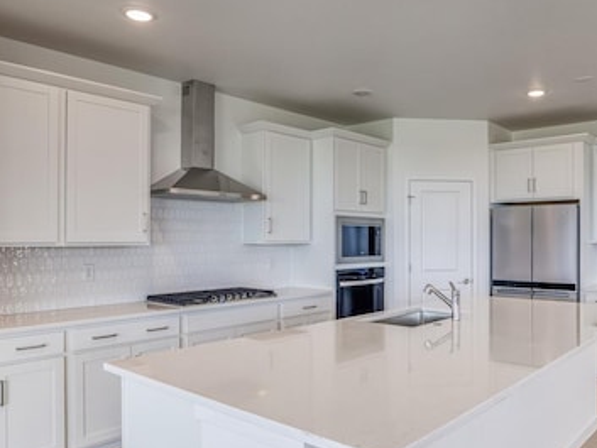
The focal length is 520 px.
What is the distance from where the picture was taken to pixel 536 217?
4680 millimetres

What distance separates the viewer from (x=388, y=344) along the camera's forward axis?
7.10ft

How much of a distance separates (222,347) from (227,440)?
72cm

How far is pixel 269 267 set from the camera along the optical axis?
483 centimetres

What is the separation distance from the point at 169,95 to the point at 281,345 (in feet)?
8.67

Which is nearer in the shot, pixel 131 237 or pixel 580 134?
pixel 131 237

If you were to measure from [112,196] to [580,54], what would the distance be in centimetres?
316

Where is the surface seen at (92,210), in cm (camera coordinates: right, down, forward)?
(-125, -8, 352)

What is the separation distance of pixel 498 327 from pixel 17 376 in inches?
98.7

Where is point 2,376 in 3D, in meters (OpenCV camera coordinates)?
(-1.48, 0.78, 2.96)

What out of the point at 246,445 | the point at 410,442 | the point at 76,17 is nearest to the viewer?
the point at 410,442

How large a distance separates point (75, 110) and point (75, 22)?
1.80 ft

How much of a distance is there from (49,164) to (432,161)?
3262mm

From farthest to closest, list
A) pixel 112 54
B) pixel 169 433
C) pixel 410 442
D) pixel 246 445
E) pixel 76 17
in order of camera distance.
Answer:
pixel 112 54 → pixel 76 17 → pixel 169 433 → pixel 246 445 → pixel 410 442

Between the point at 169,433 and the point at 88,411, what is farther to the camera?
the point at 88,411

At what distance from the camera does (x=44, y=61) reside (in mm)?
3616

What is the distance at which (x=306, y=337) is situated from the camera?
2.35 m

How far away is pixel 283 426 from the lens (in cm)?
126

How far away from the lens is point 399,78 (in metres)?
3.83

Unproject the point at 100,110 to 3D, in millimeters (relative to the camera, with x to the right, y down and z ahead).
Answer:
(-1206, -712, 3563)

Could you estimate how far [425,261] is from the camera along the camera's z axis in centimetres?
500

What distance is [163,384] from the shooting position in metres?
1.67

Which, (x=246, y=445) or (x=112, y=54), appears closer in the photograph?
(x=246, y=445)
